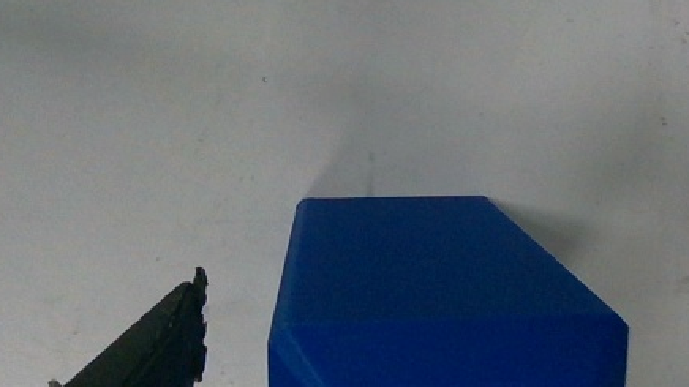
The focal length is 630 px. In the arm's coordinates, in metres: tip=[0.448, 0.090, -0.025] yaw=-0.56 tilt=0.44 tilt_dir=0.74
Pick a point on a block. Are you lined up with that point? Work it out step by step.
Block: pixel (440, 345)
Going straight down, the gripper lands at: (434, 286)
Error right in the picture ≈ -0.005 m
Error up in the picture ≈ 0.000 m
Picture right, in the arm's axes = (cos(yaw), sin(yaw)) = (cos(-0.56), sin(-0.56)) = (0.847, -0.531)
Picture up, in the arm's axes = (-sin(yaw), cos(yaw)) = (0.531, 0.847)
Move = error right · picture right + error up · picture up = -0.005 · (0.847, -0.531) + 0.000 · (0.531, 0.847) = (-0.004, 0.003) m
Goal = tip + move = (0.448, 0.090) + (-0.004, 0.003) = (0.444, 0.093) m
Length of the move = √((-0.004)² + 0.003²) = 0.005 m
Lined up (within 0.02 m)? 0.005 < 0.02, so yes
